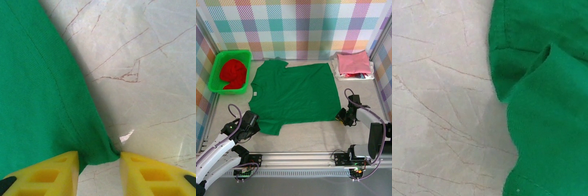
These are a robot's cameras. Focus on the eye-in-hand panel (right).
How far from the spot at pixel x=561, y=8 is the spot at pixel x=461, y=178?
Options: 6.2 cm | 11.2 cm
11.2 cm

Depth-wise, the spot at pixel x=510, y=42 or the spot at pixel x=548, y=187: which comes first?
Options: the spot at pixel x=548, y=187 | the spot at pixel x=510, y=42
the spot at pixel x=548, y=187

Estimate how far from the lens the spot at pixel x=493, y=63 is.
Options: 5.0 cm | 8.9 cm | 15.9 cm | 2.8 cm
15.9 cm

How far does the spot at pixel x=439, y=120 lie from the point of view of this shot?
Options: 3.8 cm | 7.8 cm | 15.7 cm
15.7 cm

Camera-to-spot at pixel x=461, y=178 range?
Options: 15.8 cm | 105.5 cm | 29.7 cm | 56.0 cm
15.8 cm

What's the depth of the spot at pixel x=561, y=8 in this frame?
Options: 16.5 cm | 25.5 cm
16.5 cm

